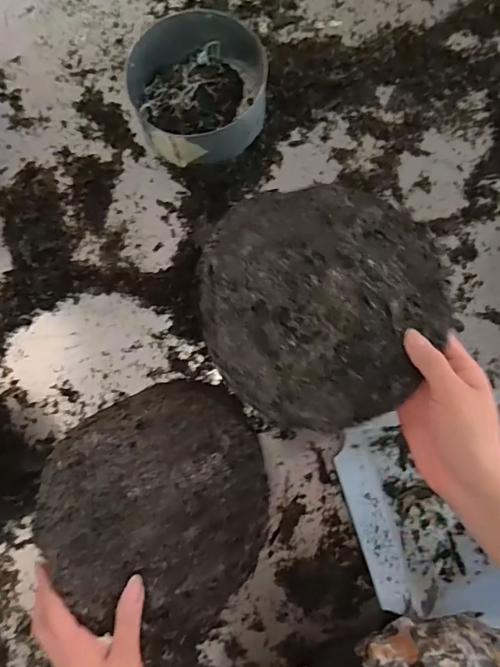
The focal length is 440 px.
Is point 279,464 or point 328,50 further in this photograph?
point 328,50

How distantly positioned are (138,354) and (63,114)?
39.7 cm

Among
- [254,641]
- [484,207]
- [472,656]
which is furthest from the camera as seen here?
[484,207]

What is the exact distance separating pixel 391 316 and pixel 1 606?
60.2 centimetres

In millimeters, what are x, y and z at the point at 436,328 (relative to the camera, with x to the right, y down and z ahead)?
(147, -4, 347)

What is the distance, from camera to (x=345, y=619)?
534 mm

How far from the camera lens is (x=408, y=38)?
690mm

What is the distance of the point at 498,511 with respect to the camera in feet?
0.953

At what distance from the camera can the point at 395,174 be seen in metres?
0.653

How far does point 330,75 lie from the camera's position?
672 millimetres

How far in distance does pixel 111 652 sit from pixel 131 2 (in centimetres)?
87.0

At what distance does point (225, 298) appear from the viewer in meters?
0.378

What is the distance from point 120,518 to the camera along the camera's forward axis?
387 mm

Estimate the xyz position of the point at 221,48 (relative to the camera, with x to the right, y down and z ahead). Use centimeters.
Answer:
(-4.4, -43.1, 66.6)

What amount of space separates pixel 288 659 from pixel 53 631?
0.321m

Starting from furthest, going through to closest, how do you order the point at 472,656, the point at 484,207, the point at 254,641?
the point at 484,207 > the point at 254,641 > the point at 472,656

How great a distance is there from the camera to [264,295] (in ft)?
1.220

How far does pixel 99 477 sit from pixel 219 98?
54.4 cm

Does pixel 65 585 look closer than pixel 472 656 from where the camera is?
Yes

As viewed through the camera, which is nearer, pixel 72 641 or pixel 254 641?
pixel 72 641

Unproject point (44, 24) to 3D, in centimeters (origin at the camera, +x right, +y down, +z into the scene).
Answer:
(-33.2, -49.9, 71.2)

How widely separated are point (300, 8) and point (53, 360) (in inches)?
26.37

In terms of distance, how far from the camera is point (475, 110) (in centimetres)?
66.8
